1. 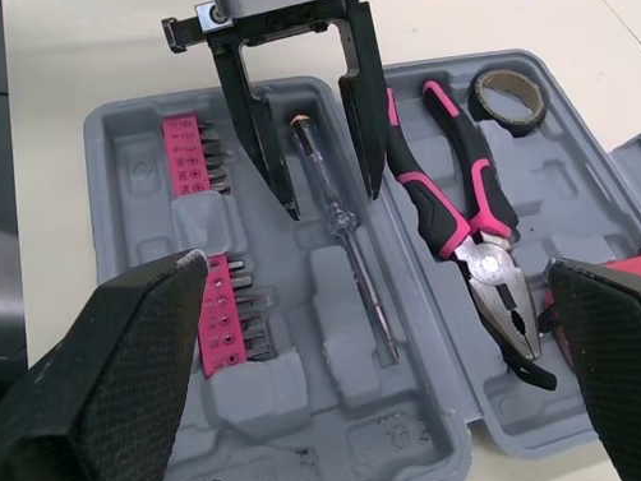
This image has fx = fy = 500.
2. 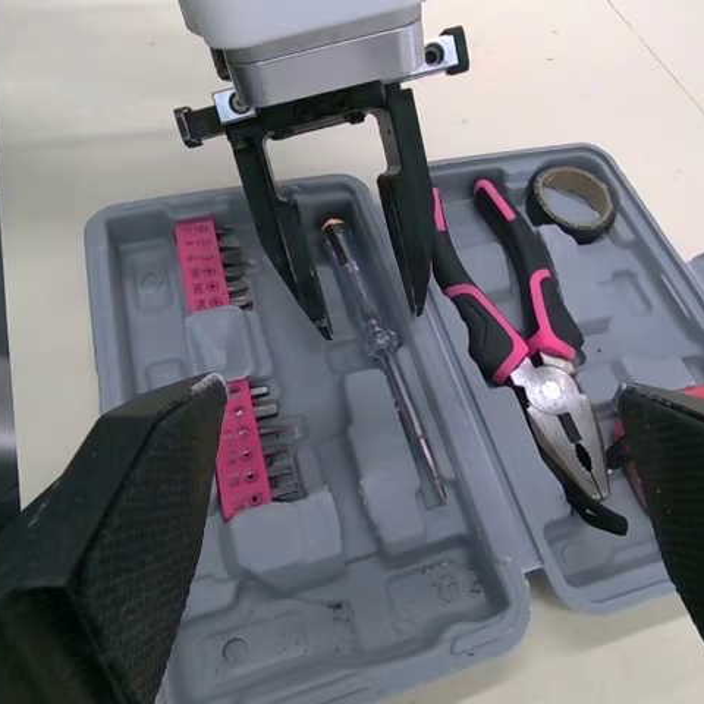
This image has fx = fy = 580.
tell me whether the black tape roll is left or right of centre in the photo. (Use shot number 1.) Right.
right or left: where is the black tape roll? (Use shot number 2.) Right.
